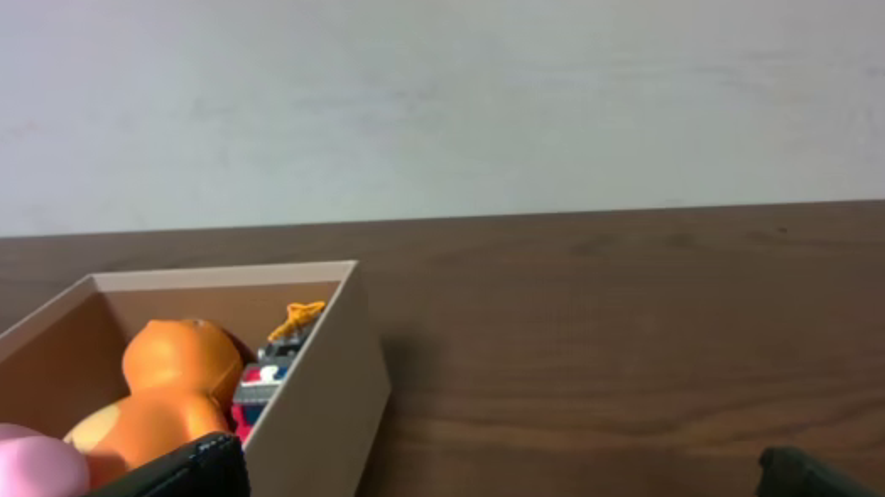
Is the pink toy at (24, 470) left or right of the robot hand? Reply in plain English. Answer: Left, that's it.
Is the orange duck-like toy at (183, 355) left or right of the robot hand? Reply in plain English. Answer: Left, that's it.
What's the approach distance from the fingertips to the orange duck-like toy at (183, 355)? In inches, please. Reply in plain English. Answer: 7.9 inches along the approach axis.
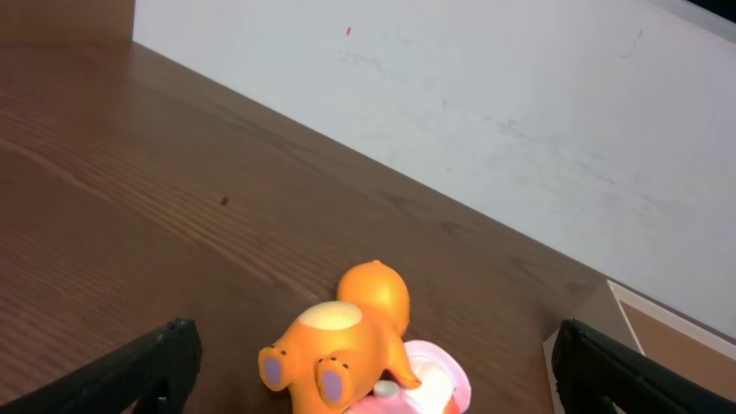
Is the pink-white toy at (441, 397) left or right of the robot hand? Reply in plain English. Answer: Right, that's it.
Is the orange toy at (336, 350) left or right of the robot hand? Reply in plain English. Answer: Left, that's it.
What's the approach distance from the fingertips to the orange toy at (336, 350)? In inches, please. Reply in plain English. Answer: 3.3 inches along the approach axis.
